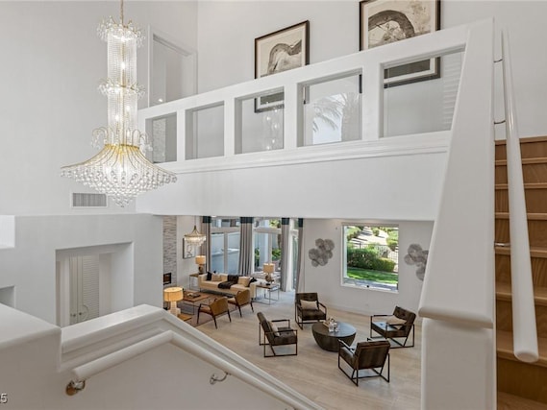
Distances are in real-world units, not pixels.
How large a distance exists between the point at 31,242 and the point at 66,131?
1.52 meters

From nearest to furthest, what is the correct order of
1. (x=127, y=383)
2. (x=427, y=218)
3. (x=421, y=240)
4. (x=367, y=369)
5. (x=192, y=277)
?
(x=127, y=383)
(x=427, y=218)
(x=367, y=369)
(x=421, y=240)
(x=192, y=277)

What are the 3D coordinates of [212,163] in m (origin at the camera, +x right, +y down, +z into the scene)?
(-0.72, -0.49, 3.90)

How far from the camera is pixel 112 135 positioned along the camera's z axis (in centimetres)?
287

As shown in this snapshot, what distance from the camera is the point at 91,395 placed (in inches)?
41.2

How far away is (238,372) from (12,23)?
4.50 m

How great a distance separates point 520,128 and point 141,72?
524cm

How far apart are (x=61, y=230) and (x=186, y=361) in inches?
123

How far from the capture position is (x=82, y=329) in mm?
1047

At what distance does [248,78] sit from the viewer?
5979mm

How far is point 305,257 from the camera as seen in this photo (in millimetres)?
10760

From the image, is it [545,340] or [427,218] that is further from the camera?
[427,218]

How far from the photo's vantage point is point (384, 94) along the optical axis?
2959 mm

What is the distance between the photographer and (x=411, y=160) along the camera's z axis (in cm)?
272

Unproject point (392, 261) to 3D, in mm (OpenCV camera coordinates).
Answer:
(3339, 1595, 9478)

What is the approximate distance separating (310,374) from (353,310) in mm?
3953

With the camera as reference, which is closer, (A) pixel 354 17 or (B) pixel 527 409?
(B) pixel 527 409

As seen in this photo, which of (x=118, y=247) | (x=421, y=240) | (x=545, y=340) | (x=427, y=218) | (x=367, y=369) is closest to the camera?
(x=545, y=340)

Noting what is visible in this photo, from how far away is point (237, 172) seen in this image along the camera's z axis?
3709 mm

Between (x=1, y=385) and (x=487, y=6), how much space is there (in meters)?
5.69

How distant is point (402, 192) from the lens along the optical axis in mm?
2757

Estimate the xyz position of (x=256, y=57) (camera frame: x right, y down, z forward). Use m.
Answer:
(-0.31, -2.63, 5.90)

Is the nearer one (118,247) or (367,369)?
(118,247)
